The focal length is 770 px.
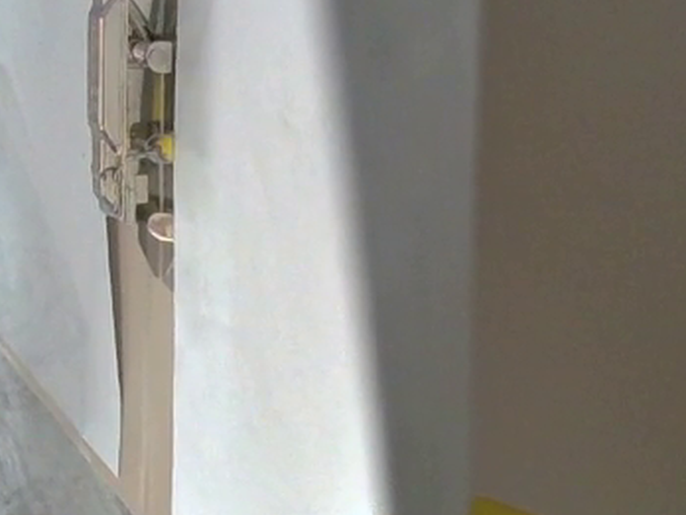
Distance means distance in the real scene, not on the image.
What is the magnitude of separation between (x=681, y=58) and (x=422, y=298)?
6.7 centimetres

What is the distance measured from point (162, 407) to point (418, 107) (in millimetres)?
157

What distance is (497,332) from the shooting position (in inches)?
5.13

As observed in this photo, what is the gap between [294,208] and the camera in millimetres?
175

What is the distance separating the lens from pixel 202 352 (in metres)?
0.22

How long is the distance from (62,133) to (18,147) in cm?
5.8

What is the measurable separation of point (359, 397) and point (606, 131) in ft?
0.27

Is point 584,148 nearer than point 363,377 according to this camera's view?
Yes

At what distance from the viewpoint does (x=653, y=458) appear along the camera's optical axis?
109 millimetres

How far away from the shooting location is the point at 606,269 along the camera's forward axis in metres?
0.11

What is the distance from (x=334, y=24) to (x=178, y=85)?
0.07 m

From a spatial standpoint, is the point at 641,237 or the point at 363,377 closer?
the point at 641,237

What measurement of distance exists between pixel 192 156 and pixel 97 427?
15.2 cm

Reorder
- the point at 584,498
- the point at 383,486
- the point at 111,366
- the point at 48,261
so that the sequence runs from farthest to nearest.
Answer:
the point at 48,261 > the point at 111,366 > the point at 383,486 > the point at 584,498

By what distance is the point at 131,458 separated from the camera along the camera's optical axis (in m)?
0.29

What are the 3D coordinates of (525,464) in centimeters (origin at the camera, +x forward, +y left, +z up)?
(13.0, -3.1, -3.6)

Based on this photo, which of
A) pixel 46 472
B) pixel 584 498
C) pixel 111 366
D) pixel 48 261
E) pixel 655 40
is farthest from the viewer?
pixel 46 472

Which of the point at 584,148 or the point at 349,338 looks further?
the point at 349,338

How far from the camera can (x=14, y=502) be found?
1.501ft

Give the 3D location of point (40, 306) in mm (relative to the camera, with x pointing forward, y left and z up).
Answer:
(355, 131, -21)

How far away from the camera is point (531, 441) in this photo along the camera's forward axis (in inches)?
5.04

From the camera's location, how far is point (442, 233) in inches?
5.45

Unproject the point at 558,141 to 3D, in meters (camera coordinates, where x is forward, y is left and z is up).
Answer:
(0.114, -0.033, 0.018)
